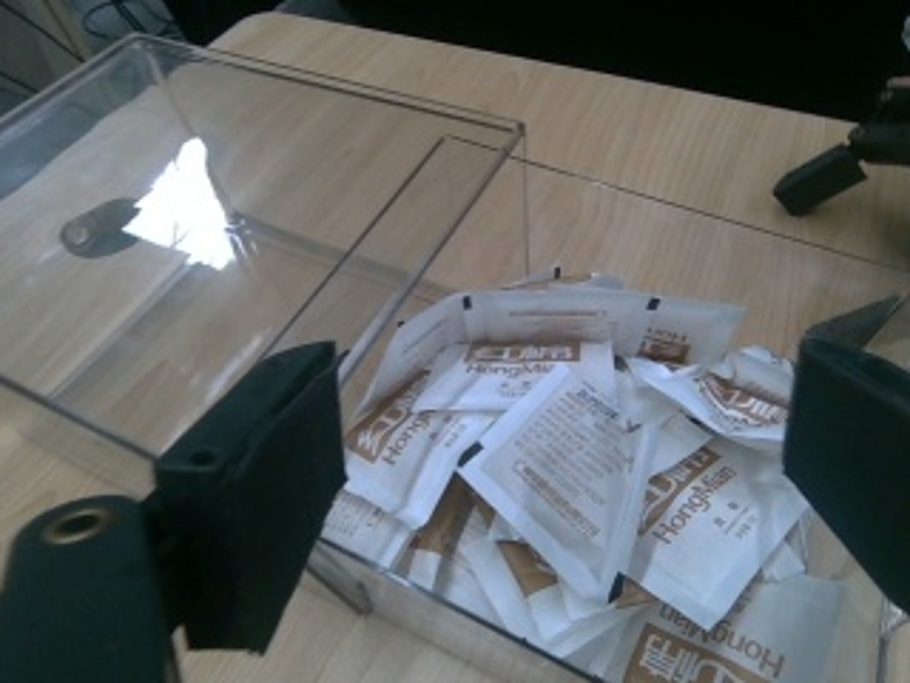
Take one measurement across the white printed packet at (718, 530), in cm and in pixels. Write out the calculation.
Actual size ≈ 3.8 cm
Opposite edges: (651, 477), (761, 564)
Size in the image = sqrt((761 - 651)^2 + (564 - 477)^2) = 140 px
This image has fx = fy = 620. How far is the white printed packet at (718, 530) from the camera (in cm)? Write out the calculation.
Distance from the camera = focal length * actual size / size in the image = 620 * 3.8 / 140 = 16.8 cm
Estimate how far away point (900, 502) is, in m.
0.075
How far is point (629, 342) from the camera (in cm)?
23.4
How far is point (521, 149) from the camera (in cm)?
21.7
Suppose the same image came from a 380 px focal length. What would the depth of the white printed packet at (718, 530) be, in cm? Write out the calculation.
Distance from the camera = focal length * actual size / size in the image = 380 * 3.8 / 140 = 10.3 cm
